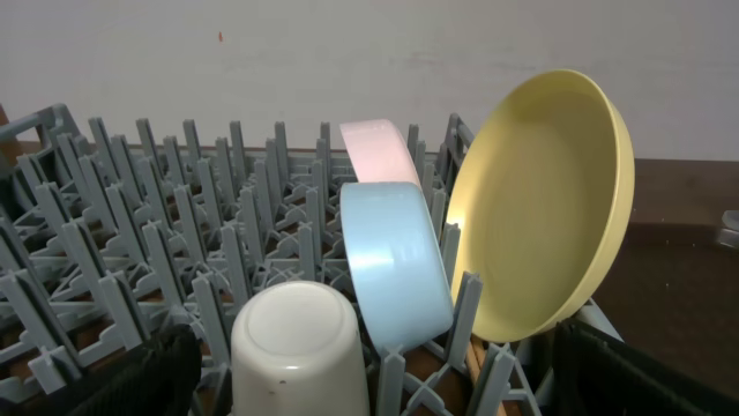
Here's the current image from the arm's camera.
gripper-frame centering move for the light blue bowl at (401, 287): right 1.6 cm, down 5.1 cm
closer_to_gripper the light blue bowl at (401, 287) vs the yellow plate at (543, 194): the light blue bowl
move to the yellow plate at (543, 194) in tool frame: right 11.6 cm, down 3.1 cm, forward 16.1 cm
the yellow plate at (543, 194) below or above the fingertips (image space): above
